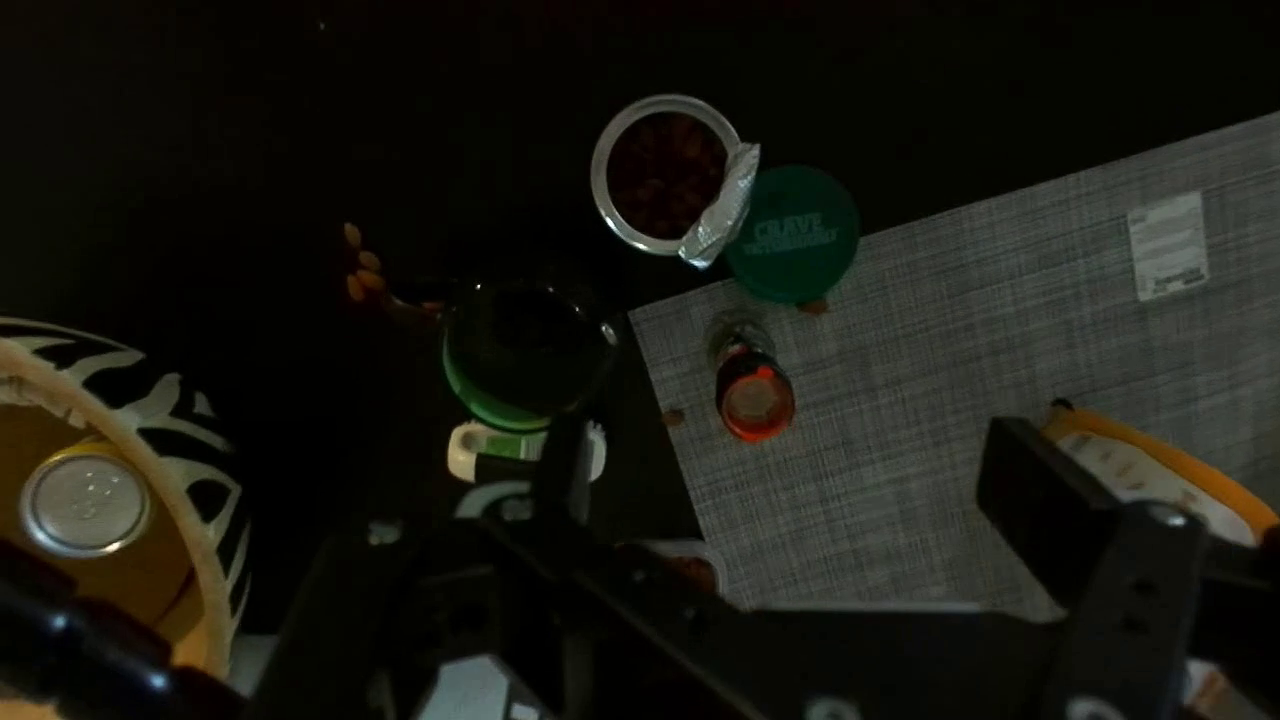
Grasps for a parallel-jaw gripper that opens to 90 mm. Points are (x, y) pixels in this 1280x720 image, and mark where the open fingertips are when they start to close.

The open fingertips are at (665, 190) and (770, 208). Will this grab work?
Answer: Yes

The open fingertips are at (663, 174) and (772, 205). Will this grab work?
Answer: Yes

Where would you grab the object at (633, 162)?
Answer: [[667, 262], [754, 131]]

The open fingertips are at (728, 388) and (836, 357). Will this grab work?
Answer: No

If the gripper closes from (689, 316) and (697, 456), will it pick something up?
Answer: No

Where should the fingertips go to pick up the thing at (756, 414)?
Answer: [[696, 399], [803, 368]]

